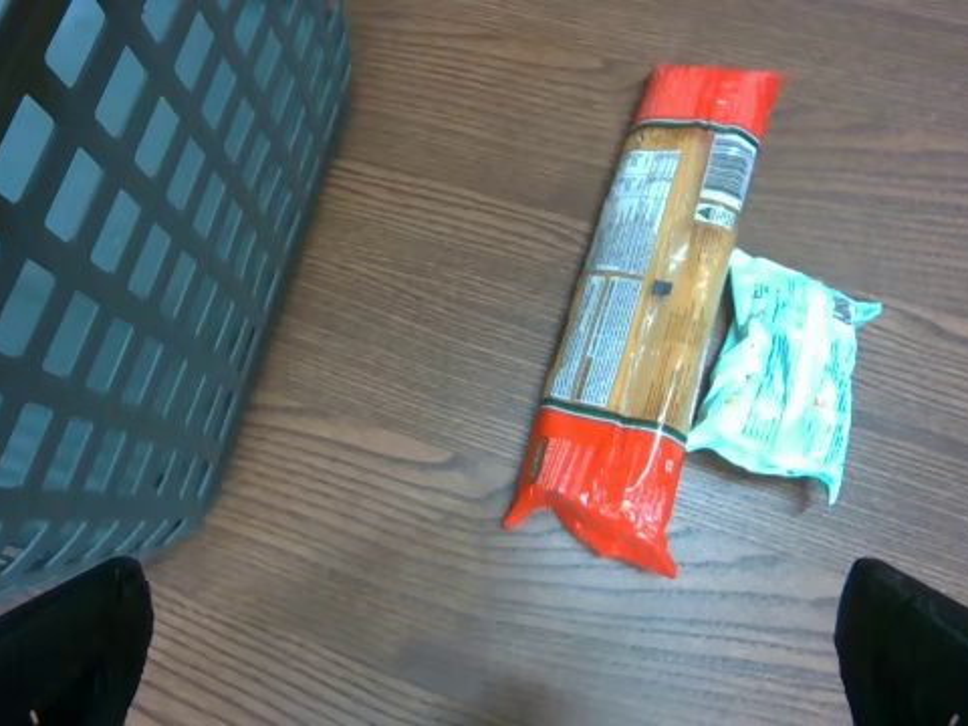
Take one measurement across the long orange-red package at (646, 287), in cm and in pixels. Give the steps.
Actual size ≈ 28.2 cm
Edge pixels: (591, 544), (694, 68)
Apparent size = √((694 - 591)² + (544 - 68)²) = 487 px
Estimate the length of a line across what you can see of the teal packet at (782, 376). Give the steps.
Actual size ≈ 6.7 cm
Edge pixels: (717, 361), (850, 392)
Apparent size = √((850 - 717)² + (392 - 361)²) = 137 px
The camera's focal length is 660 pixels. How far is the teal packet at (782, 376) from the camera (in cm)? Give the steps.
Distance = focal length × actual size / apparent size = 660 × 6.7 / 137 = 32.3 cm
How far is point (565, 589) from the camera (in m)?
0.346
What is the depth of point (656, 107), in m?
0.387
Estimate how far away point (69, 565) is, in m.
0.237
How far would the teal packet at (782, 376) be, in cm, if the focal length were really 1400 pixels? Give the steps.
Distance = focal length × actual size / apparent size = 1400 × 6.7 / 137 = 68.5 cm
